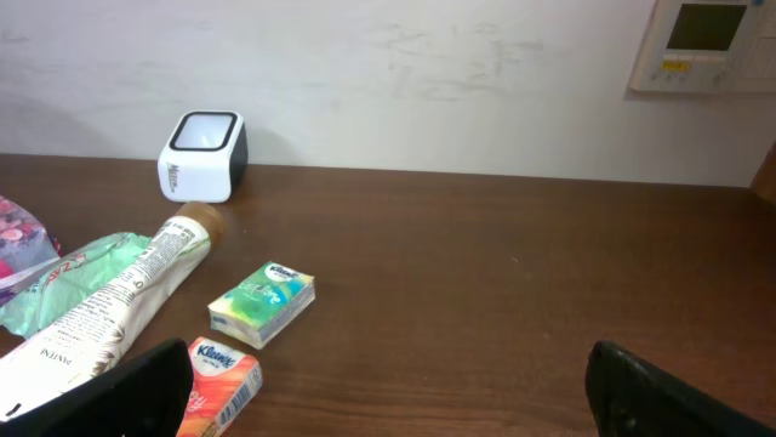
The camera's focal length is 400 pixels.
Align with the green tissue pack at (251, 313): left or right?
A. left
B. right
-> A
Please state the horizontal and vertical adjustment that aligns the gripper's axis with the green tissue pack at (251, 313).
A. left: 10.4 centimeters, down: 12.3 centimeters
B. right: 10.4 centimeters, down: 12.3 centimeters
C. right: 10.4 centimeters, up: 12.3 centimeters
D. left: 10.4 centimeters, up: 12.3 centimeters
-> A
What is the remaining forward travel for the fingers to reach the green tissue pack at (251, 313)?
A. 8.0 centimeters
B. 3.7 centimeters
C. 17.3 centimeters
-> C
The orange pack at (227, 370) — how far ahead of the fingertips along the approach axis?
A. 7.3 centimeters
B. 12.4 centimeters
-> B
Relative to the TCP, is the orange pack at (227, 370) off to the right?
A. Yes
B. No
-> B
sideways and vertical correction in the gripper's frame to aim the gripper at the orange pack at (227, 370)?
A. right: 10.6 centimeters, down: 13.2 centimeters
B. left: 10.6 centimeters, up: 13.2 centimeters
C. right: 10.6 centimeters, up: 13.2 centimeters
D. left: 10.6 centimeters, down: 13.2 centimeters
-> D
